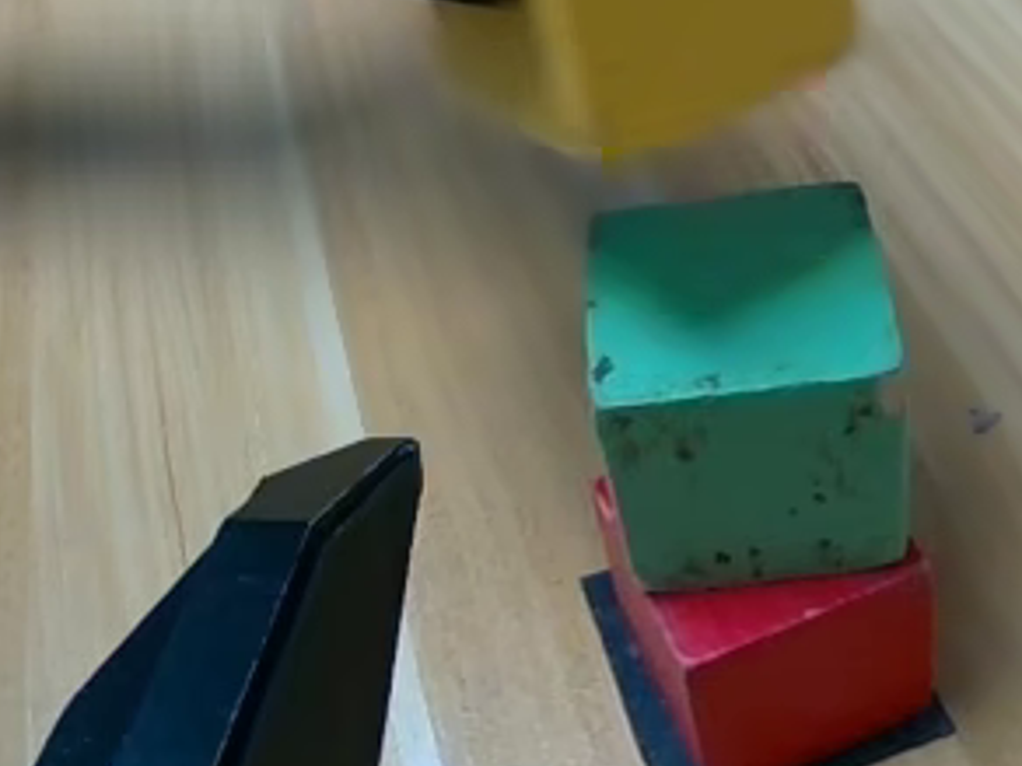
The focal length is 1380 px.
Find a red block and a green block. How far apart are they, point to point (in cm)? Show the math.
Red block: pixel (778, 673), depth ≈ 20.2 cm
Green block: pixel (740, 313), depth ≈ 18.2 cm
Gap in the image plane ≈ 5.1 cm
Depth gap = 20.2 - 18.2 = 2.0 cm
Total distance = sqrt(gap in the image plane^2 + depth gap^2) = sqrt(5.1^2 + 2.0^2) = 5.5 cm
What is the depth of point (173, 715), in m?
0.09
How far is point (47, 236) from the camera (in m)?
0.35
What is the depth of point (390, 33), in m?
0.40
